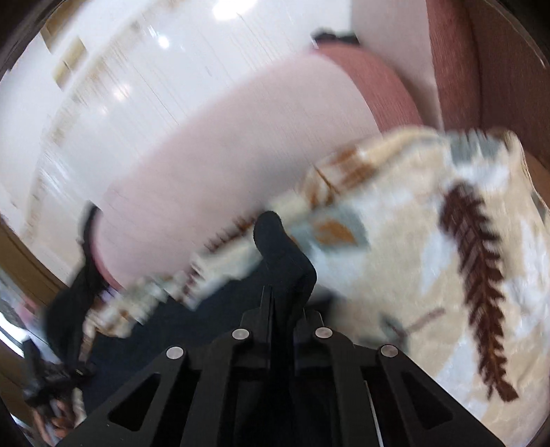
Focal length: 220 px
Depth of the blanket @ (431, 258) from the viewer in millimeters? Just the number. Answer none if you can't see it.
151
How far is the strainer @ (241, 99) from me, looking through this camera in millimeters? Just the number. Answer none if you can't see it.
none
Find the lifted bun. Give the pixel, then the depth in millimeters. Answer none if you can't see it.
none
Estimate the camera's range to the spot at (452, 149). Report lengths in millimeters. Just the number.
164
